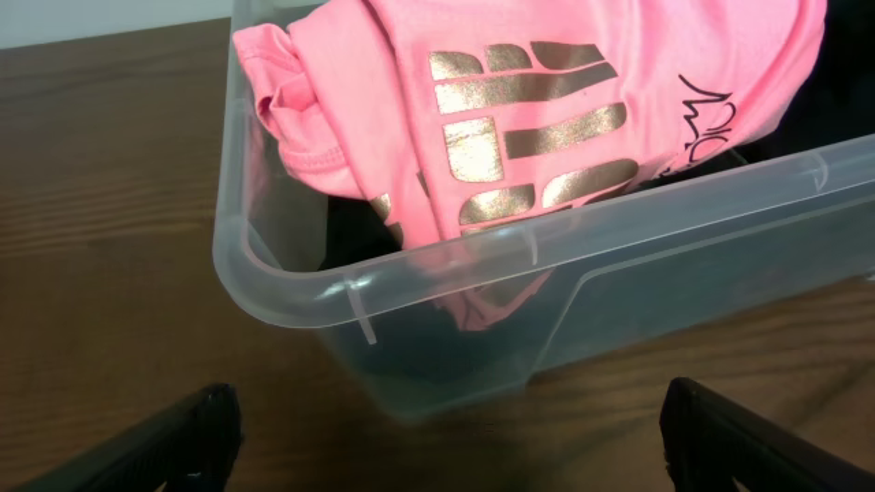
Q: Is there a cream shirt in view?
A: no
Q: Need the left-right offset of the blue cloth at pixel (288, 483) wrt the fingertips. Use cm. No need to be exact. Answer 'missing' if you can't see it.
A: missing
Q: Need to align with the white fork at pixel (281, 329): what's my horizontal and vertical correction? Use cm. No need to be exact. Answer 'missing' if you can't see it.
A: missing
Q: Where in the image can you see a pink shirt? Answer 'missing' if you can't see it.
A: (547, 110)
